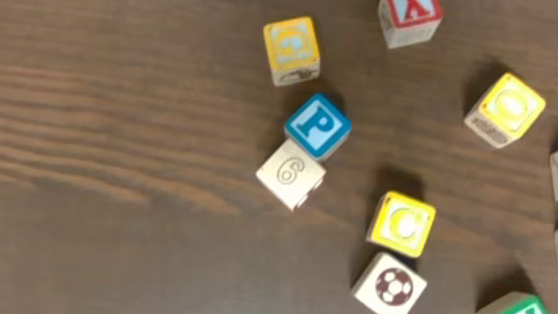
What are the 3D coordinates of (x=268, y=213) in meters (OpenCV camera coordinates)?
(-0.006, 0.036, 0.326)

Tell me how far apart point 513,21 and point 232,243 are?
23.7cm

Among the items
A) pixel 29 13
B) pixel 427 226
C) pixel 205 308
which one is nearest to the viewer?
pixel 427 226

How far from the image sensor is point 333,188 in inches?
12.85

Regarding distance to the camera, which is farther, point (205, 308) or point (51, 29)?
point (51, 29)

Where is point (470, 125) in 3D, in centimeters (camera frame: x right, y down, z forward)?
(12.3, -2.0, 32.6)

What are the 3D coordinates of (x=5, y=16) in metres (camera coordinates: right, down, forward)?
(-0.189, -0.097, 0.362)

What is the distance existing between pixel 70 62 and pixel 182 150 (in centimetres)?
10.0

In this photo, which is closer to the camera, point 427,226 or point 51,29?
point 427,226

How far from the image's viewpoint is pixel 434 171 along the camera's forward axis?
1.067ft

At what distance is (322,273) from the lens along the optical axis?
1.039 ft

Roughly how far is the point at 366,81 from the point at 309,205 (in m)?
0.090

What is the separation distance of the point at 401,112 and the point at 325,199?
0.075 m

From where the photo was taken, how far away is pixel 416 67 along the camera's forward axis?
1.114 ft

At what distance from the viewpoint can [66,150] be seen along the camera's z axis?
13.43 inches

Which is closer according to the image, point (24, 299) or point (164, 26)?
point (24, 299)

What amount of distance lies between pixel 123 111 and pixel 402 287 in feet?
0.690

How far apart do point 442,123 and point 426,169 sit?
32mm

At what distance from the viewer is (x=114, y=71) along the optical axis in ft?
1.148

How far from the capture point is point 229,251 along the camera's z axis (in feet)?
1.058

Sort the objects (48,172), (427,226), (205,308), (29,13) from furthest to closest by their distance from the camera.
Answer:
1. (29,13)
2. (48,172)
3. (205,308)
4. (427,226)

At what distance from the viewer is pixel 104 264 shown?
1.067 feet

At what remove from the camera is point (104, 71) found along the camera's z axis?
0.350 metres
